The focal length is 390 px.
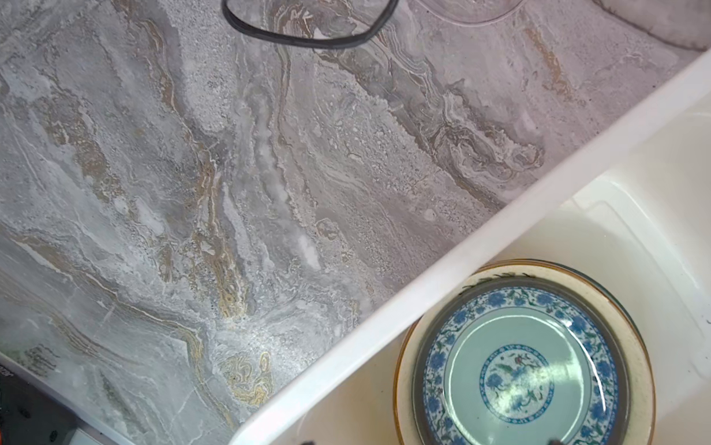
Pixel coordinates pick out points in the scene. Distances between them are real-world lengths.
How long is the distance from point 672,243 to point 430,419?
244 millimetres

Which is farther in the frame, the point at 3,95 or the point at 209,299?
the point at 3,95

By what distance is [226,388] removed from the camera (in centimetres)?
37.9

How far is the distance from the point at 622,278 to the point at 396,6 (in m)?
0.30

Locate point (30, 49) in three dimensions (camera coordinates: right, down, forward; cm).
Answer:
(-30.1, -15.1, 44.2)

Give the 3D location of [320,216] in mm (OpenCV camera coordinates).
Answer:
(-28, -4, 366)

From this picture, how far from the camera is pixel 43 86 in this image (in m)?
0.44

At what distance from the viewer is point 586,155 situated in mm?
151

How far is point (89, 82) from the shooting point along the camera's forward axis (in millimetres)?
426

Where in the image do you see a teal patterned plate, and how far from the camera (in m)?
(519,385), 0.263 m

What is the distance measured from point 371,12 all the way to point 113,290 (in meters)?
0.34

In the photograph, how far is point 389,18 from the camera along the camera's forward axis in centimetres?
35.9

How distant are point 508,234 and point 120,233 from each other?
37.9 cm

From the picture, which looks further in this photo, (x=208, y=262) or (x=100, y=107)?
(x=100, y=107)

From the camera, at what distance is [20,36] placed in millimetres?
446

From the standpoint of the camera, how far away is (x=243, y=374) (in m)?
0.38

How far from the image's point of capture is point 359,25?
14.41 inches
